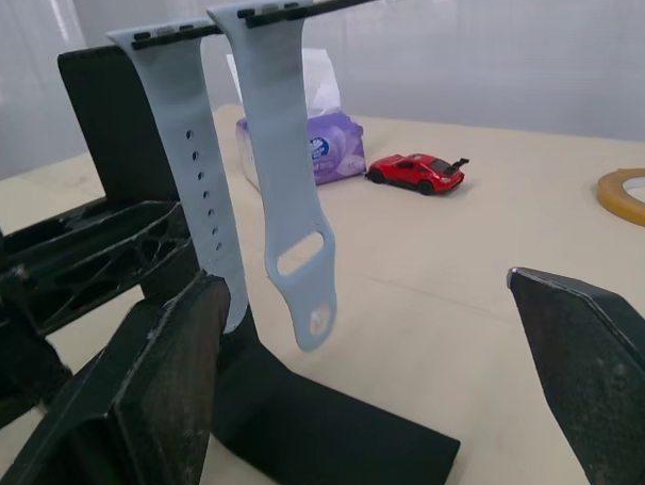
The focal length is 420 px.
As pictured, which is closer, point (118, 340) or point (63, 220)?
point (118, 340)

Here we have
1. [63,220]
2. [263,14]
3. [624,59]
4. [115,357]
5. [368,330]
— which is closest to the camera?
[115,357]

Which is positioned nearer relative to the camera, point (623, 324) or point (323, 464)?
point (623, 324)

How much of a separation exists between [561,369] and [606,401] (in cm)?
1.3

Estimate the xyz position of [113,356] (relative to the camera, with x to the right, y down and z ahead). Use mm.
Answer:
(-31, 17, 62)

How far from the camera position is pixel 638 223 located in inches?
13.15

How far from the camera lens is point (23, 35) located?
84.5cm

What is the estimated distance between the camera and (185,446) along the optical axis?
6.8 cm

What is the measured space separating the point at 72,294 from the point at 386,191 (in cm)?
34.2

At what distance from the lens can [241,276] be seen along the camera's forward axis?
167 mm

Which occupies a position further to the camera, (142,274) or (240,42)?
(142,274)

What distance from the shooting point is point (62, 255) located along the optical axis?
114 mm

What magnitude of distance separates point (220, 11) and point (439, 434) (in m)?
0.185

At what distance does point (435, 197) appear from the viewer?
403 mm

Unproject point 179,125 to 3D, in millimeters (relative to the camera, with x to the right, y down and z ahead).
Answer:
(-41, -34, 120)

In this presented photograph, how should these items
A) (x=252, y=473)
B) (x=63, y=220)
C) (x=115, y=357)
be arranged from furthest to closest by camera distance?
(x=252, y=473) → (x=63, y=220) → (x=115, y=357)

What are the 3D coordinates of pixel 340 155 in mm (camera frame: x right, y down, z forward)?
(18, -91, 435)

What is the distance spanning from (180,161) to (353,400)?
0.144 meters

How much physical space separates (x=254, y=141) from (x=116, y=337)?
0.071m

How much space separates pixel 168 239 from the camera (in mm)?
140

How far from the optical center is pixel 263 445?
18.9 centimetres

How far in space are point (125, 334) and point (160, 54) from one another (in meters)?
0.076

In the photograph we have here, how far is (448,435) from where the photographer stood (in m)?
0.189
